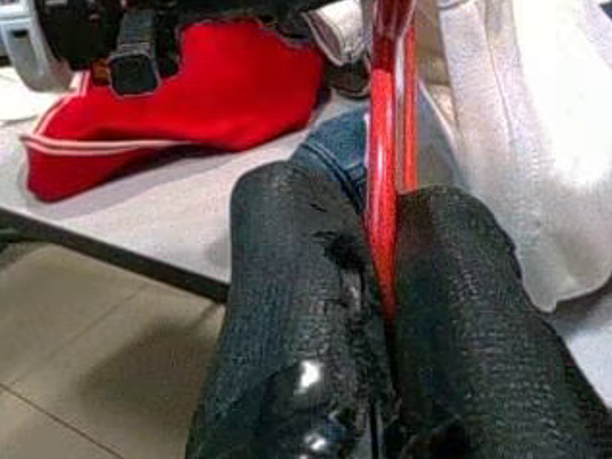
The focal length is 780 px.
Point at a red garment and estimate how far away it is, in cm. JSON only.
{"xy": [242, 91], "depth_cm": 52.9}
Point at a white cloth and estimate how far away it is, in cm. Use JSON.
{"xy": [529, 72], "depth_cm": 27.1}
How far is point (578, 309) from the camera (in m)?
0.312
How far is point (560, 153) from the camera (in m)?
0.268
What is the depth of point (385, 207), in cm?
8.6
